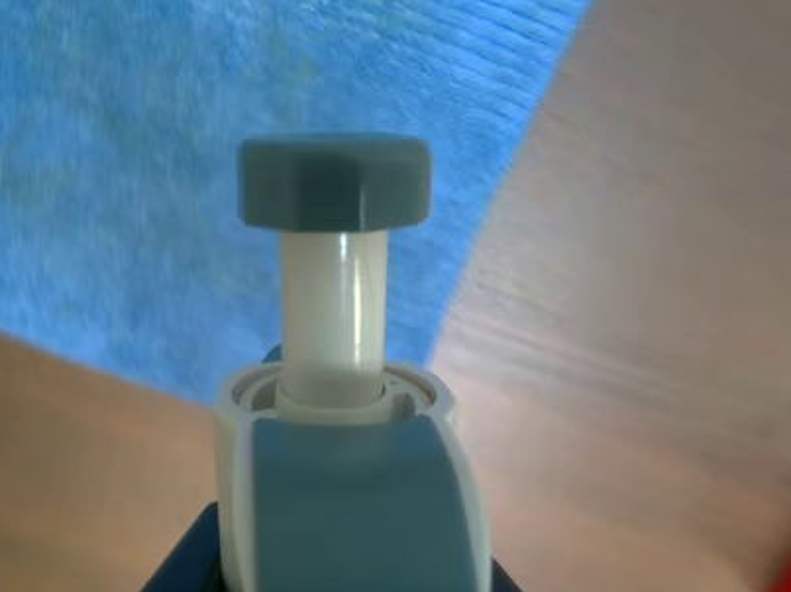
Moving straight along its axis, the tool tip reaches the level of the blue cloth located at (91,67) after 241mm.
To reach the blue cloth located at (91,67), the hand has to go left.
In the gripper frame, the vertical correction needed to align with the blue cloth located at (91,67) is 41mm up.
